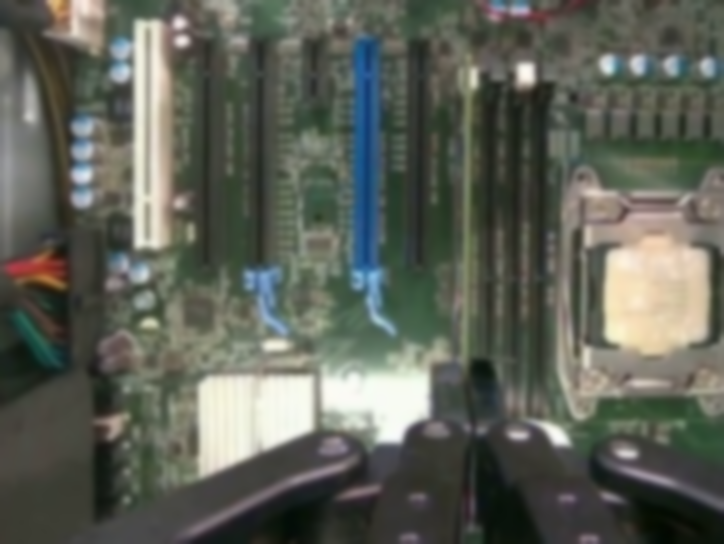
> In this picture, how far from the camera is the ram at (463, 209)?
approximately 25.0 cm
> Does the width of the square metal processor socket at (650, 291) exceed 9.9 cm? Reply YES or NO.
NO
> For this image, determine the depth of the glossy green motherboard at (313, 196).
approximately 24.9 cm
